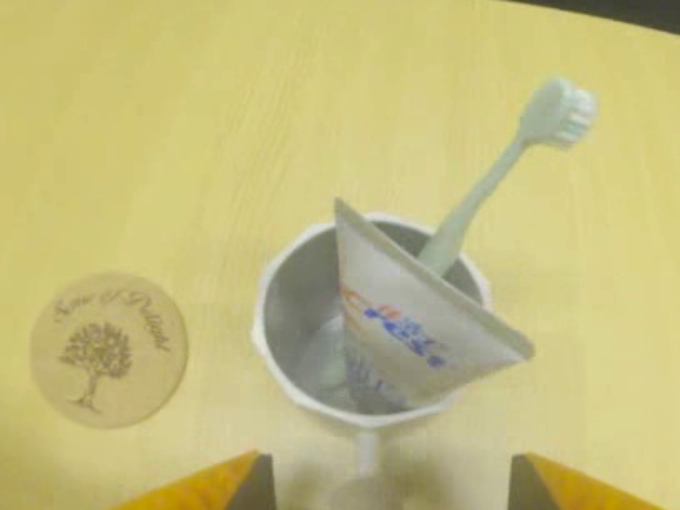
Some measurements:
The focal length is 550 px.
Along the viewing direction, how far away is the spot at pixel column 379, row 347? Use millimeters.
125 mm

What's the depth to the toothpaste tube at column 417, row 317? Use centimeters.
10.3 cm

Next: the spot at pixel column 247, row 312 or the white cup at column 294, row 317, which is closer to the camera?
the white cup at column 294, row 317

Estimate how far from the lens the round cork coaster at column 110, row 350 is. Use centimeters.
25.4 cm

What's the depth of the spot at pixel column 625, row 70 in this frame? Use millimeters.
361 mm

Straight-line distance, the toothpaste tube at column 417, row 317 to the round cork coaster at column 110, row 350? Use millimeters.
205 mm

